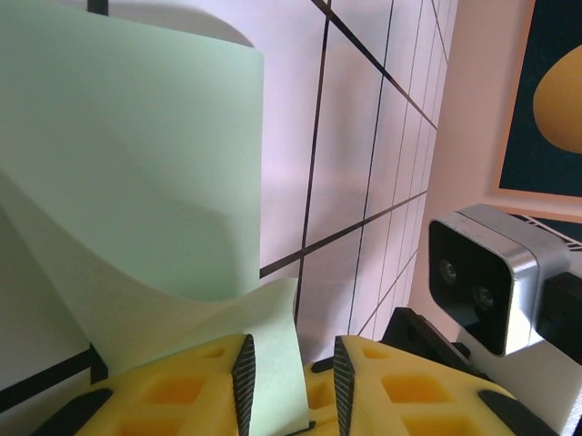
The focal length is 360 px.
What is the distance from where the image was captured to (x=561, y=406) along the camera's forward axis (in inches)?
5.32

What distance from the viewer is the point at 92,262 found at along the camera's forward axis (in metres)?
0.069

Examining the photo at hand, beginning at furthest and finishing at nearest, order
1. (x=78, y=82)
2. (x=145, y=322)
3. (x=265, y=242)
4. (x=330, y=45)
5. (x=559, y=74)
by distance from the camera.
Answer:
(x=559, y=74)
(x=330, y=45)
(x=265, y=242)
(x=145, y=322)
(x=78, y=82)

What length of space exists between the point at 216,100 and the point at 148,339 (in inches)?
2.39

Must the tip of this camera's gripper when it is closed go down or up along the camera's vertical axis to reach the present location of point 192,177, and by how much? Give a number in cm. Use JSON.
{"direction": "up", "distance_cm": 4.5}

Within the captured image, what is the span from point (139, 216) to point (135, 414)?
0.038 m

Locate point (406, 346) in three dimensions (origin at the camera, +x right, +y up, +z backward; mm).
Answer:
(56, -60, -171)

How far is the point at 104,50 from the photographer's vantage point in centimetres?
6.3

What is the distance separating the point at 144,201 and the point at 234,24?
0.053 m

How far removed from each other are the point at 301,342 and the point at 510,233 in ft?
0.352

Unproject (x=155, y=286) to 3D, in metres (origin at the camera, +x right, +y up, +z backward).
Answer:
(-0.032, -0.016, -0.084)

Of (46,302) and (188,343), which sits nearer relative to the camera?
(46,302)

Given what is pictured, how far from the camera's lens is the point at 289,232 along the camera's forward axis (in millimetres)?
146

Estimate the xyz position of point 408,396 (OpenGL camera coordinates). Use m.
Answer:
(0.024, -0.036, -0.072)

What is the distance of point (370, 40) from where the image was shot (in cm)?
19.7

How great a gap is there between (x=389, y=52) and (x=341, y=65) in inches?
3.63

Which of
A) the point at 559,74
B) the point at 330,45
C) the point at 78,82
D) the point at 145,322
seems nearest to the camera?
the point at 78,82

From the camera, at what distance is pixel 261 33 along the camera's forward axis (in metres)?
0.105

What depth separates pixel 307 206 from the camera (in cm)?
15.8

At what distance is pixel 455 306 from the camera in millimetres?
145

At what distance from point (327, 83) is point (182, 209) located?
97 millimetres

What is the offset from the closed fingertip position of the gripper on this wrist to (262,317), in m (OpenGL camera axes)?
(-0.010, 0.002, -0.023)

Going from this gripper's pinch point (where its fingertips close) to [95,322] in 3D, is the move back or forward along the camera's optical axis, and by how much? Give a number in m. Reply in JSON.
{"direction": "back", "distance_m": 0.023}

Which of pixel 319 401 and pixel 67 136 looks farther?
pixel 319 401

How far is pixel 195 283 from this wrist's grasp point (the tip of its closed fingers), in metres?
0.032

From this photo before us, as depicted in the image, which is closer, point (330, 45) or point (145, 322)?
point (145, 322)

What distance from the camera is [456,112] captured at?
2.024 ft
